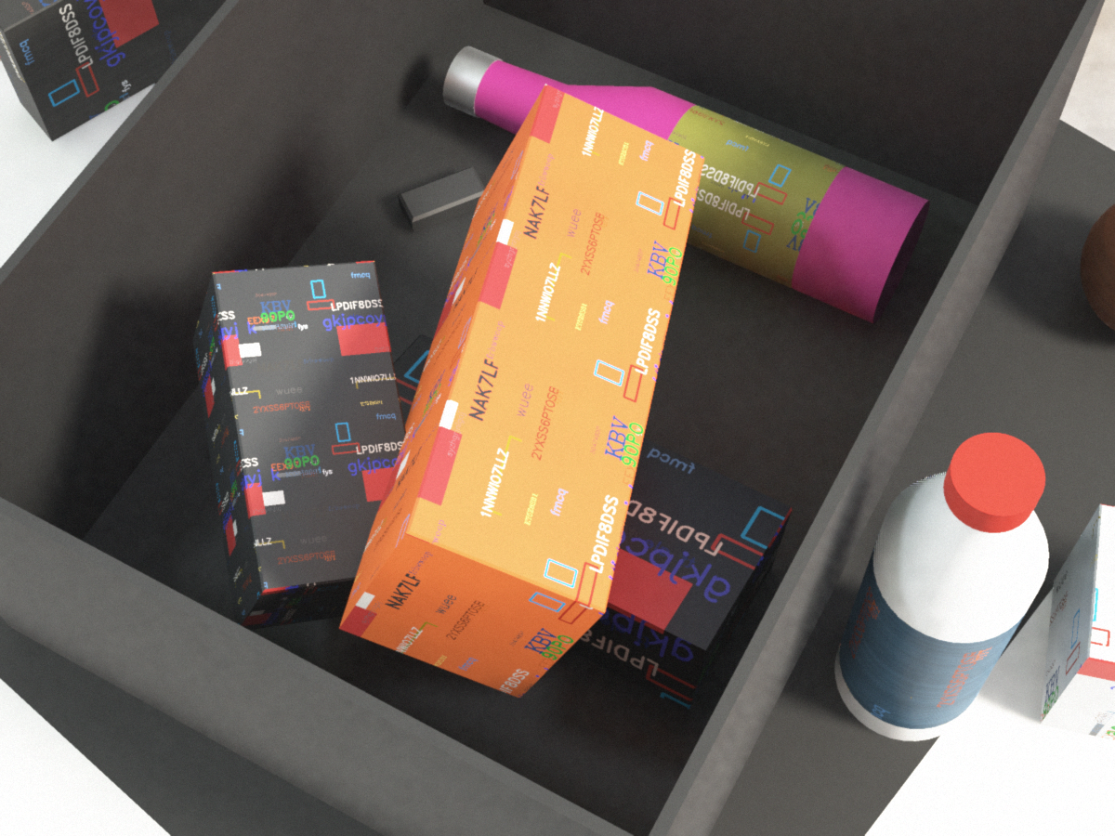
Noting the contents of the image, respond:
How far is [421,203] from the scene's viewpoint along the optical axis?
803 mm

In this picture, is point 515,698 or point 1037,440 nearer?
point 515,698

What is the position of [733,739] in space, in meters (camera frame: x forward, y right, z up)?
(0.575, 0.060, -0.110)

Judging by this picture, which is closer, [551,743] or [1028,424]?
[551,743]

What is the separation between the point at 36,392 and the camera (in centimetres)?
64.9

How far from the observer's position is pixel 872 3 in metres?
0.74

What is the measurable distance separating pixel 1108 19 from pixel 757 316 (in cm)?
138.4

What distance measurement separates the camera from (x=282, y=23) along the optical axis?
0.70 meters

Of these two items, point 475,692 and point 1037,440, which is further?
point 1037,440

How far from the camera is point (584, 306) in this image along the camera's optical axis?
59.1cm

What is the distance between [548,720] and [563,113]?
244 mm

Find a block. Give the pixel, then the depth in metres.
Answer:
[441,199], 0.804 metres

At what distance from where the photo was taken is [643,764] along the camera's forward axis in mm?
680

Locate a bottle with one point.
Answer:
[944, 590]

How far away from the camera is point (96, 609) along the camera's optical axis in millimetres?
601

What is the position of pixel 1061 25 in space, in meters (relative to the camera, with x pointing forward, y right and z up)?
(0.695, 0.208, 0.162)

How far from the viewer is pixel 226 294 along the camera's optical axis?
2.010ft

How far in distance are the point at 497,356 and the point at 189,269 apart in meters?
0.21

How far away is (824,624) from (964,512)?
7.07 inches
